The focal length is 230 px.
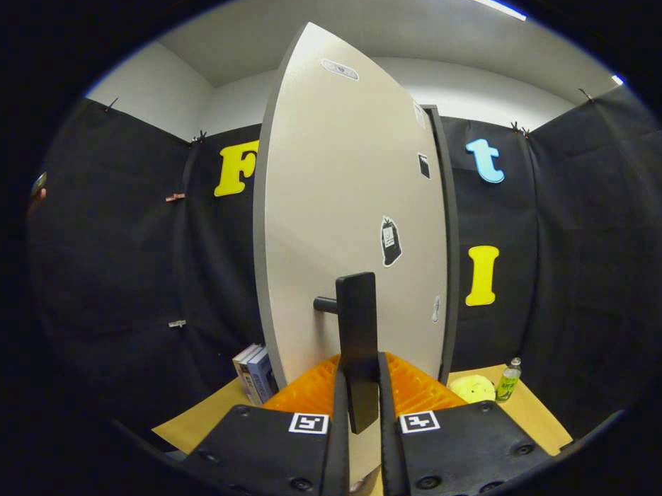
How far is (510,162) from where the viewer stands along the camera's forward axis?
81.0cm

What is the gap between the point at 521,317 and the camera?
805 mm

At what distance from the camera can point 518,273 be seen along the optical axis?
0.816 meters

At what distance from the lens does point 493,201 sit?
840mm

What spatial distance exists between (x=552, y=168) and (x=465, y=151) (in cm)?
46.6

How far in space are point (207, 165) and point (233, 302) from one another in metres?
0.778

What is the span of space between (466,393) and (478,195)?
3.000ft

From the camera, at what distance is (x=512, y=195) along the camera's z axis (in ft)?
2.670

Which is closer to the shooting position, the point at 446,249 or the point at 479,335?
the point at 446,249

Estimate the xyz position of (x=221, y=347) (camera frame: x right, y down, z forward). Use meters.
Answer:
(-0.548, 0.530, 0.935)

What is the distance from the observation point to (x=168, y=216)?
3.086ft

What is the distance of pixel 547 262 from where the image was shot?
2.376ft

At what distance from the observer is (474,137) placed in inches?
33.56

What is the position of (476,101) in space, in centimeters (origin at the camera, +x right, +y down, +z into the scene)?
(76.5, -97.2, 85.3)

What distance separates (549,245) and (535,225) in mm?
137

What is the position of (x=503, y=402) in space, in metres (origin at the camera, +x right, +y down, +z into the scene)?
(0.511, 0.562, 0.406)

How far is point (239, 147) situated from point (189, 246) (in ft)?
1.933

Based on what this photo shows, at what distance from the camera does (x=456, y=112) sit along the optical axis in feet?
2.901

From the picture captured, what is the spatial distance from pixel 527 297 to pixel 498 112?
117.6 centimetres

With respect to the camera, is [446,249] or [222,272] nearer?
[446,249]
